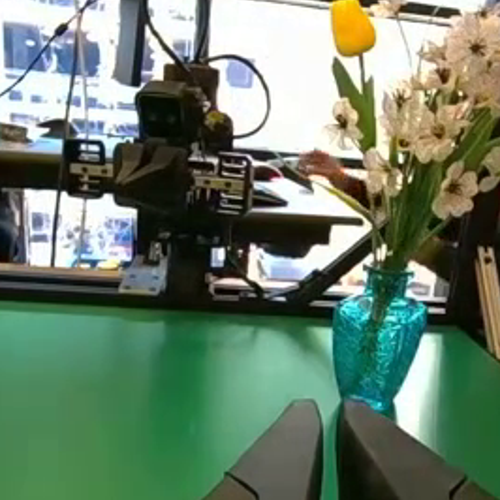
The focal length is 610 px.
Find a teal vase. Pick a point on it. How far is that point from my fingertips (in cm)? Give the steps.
Where the fingertips would meet: pixel (330, 421), depth ≈ 11.0 cm
Teal vase: pixel (378, 346), depth ≈ 53.3 cm
Forward = object depth - fingertip depth = 53.3 - 11.0 = 42.3 cm
Right of the fingertips ≈ 8.1 cm
Down from the fingertips ≈ 0.9 cm
Total distance = sqrt(forward^2 + right^2 + down^2) = sqrt(42.3^2 + 8.1^2 + 0.9^2) = 43.1 cm
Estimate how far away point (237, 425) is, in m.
0.516
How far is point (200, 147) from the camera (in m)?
0.625
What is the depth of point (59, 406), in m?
0.511
